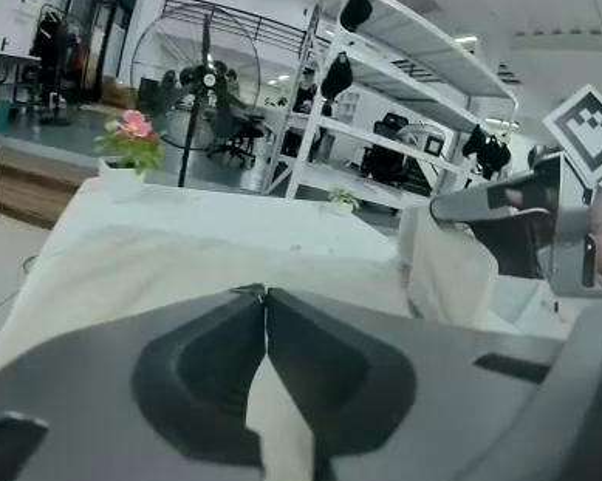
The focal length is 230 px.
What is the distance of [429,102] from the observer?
60.04 inches

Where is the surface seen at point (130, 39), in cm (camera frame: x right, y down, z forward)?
(-405.8, -465.5, 329.7)

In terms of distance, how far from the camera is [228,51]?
936 mm

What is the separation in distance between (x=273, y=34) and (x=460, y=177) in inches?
237.18

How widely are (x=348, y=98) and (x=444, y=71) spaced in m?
4.47

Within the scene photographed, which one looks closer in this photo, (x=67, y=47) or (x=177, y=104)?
(x=177, y=104)

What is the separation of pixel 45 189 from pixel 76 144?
2.473 ft

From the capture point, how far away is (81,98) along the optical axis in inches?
104.27

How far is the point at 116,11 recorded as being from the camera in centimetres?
242.8

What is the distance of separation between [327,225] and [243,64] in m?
1.11

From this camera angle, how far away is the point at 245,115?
4.099 ft

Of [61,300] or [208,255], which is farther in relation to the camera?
[208,255]

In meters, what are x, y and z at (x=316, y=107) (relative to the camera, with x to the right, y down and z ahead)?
(0.103, -0.712, 1.134)

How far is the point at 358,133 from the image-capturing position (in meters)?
1.30

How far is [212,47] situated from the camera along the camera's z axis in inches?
34.11

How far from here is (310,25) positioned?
4.185 ft

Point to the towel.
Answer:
(280, 438)
